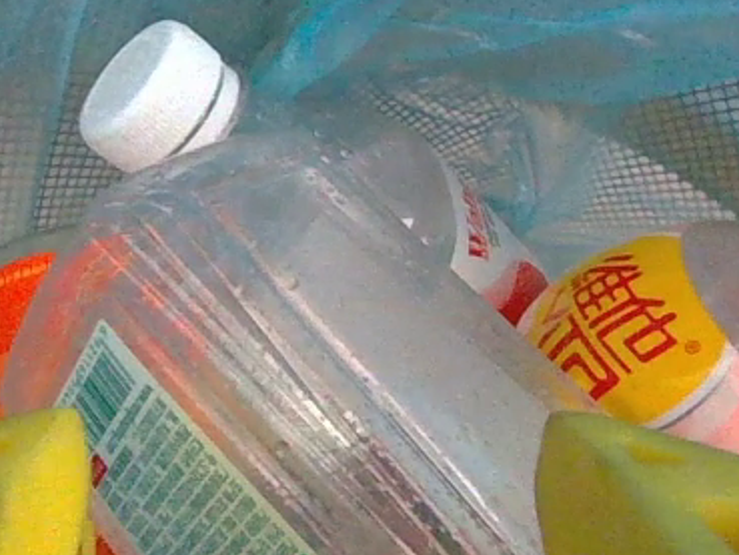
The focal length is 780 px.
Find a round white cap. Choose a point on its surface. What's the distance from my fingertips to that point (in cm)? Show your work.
Where the fingertips would meet: at (310, 453), depth ~ 9.3 cm
Round white cap: at (163, 95), depth ~ 15.4 cm
Forward = object depth - fingertip depth = 15.4 - 9.3 = 6.1 cm
Right of the fingertips ~ -2.8 cm
Down from the fingertips ~ -4.8 cm
Total distance = sqrt(forward**2 + right**2 + down**2) = sqrt(6.1**2 + (-2.8)**2 + (-4.8)**2) = 8.3 cm
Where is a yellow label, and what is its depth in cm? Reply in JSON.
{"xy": [631, 337], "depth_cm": 12.9}
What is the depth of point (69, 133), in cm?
17.1
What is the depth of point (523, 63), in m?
0.168
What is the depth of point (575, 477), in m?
0.082
